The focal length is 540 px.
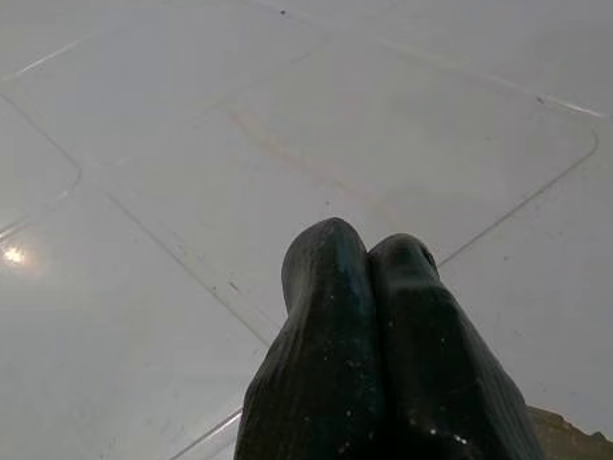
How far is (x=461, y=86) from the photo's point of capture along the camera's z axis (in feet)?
0.602

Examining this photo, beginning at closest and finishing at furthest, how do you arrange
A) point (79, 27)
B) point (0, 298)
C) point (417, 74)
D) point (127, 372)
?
point (127, 372) → point (0, 298) → point (417, 74) → point (79, 27)

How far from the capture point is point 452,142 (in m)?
0.167

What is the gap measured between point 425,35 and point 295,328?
169mm

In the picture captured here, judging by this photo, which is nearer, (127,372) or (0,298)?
(127,372)

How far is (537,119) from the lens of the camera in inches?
6.53

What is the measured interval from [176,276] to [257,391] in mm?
93

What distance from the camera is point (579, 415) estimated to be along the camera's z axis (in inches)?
4.22

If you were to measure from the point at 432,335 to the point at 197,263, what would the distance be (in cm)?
10.0

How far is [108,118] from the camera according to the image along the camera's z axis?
0.696ft

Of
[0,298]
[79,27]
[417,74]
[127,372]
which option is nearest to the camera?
[127,372]

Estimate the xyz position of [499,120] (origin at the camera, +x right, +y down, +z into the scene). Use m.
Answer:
(0.060, -0.034, 0.169)

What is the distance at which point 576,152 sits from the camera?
154 millimetres

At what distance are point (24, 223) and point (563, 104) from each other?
178mm

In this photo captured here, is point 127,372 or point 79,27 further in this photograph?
point 79,27

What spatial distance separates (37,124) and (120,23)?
75 millimetres

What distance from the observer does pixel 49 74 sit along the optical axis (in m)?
0.245

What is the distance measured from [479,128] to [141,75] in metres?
0.140

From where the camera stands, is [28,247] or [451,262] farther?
[28,247]

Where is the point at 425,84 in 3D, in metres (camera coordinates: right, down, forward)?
(0.041, -0.050, 0.188)

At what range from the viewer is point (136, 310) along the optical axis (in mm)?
147

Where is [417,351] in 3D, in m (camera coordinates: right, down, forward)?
(0.013, 0.014, 0.064)

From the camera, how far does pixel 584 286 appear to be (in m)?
0.126
